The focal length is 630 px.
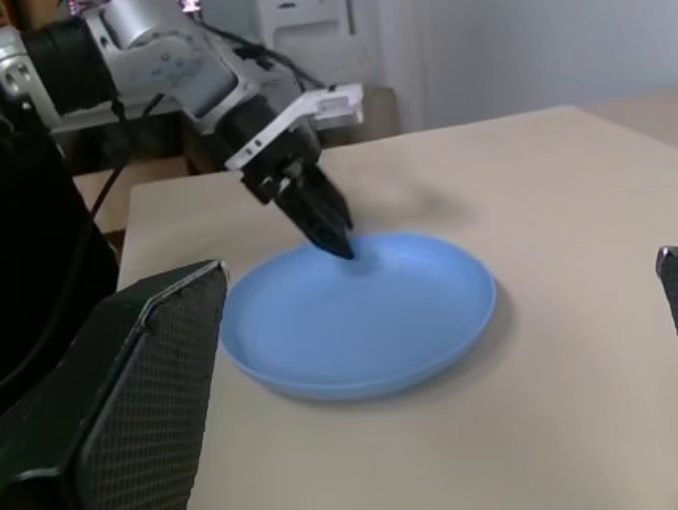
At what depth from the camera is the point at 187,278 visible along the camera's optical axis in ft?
0.276

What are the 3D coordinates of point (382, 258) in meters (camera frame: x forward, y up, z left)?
(0.484, -0.003, -0.034)

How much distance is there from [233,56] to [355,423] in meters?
0.284

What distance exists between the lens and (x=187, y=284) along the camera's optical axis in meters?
0.083

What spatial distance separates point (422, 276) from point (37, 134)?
280mm

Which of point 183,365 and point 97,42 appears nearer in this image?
point 183,365

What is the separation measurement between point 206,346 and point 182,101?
0.403 m

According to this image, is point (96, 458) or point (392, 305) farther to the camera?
point (392, 305)

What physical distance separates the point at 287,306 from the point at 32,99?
213mm

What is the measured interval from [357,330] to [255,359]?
2.68 inches

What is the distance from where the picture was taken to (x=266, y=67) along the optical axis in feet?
1.622

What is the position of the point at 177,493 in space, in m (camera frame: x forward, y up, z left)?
(0.078, -0.029, 0.019)

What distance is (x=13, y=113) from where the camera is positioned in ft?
1.340

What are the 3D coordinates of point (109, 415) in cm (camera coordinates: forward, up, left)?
(6.4, -1.6, 2.2)

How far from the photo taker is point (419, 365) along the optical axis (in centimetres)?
37.4

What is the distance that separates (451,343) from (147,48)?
0.905ft

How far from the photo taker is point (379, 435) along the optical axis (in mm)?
334

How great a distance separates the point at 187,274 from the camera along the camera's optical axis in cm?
8.5

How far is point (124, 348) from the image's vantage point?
69 millimetres

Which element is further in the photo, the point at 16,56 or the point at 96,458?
the point at 16,56

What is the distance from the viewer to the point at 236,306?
0.443 m
